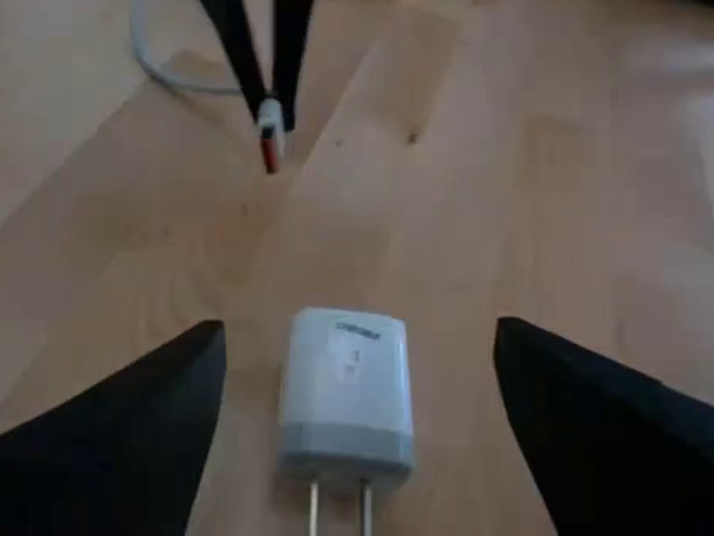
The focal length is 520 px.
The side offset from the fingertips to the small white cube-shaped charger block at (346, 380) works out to 2 mm to the left.
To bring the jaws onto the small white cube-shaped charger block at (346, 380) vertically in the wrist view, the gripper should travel 14 mm down.
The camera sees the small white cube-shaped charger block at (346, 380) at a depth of 118 mm.
